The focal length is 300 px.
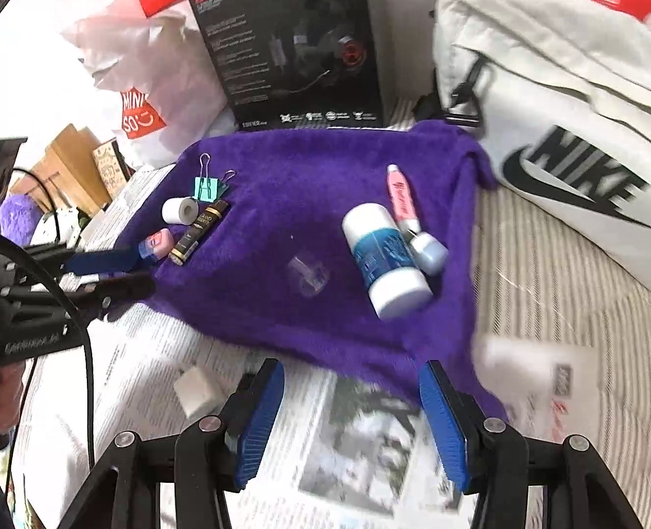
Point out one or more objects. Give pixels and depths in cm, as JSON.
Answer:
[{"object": "small pale cap", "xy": [429, 251], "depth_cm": 19.0}, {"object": "teal binder clip", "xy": [206, 187], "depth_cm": 31.2}, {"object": "pink tube", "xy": [400, 196], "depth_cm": 23.7}, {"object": "black headset box", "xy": [297, 42], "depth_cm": 26.8}, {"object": "white-and-blue bottle", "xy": [385, 261], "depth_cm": 17.6}, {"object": "purple towel", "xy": [297, 229], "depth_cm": 25.7}]

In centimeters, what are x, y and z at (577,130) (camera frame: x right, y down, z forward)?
(16.8, -9.8, 13.7)

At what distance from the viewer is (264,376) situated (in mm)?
100

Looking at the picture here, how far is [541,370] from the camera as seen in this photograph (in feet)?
0.466

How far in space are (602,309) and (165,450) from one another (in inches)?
10.66

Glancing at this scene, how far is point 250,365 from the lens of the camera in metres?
0.200

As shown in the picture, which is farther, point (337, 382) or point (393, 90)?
point (393, 90)

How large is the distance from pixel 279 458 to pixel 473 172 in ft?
0.821

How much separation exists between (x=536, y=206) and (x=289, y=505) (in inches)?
12.02

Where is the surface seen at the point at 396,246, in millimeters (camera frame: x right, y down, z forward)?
(44, -11, 182)

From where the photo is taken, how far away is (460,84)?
0.618 feet

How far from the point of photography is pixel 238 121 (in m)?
0.390

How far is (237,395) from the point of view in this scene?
0.087 meters

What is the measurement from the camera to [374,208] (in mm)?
204

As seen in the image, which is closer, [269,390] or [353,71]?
[269,390]

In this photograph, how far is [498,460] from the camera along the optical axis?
0.171ft

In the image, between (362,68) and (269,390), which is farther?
(362,68)

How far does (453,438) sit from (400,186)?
0.692 ft
